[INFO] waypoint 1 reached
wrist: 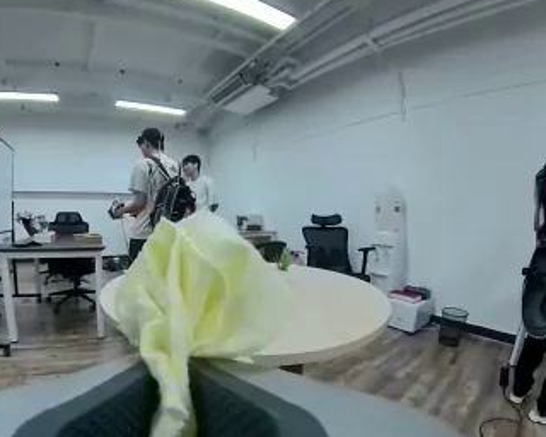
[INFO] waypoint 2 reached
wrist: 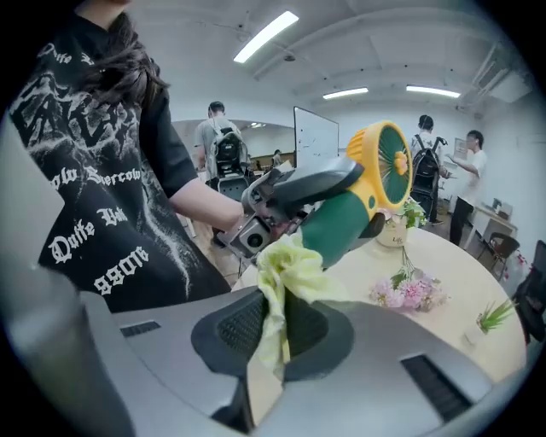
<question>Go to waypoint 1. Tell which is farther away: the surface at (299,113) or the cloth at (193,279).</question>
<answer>The surface at (299,113).</answer>
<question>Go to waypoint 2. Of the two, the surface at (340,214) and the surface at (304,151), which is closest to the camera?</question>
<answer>The surface at (340,214).</answer>
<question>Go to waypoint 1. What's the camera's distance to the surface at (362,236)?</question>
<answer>3.38 metres.</answer>
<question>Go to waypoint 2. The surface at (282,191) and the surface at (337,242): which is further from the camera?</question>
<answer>The surface at (282,191).</answer>
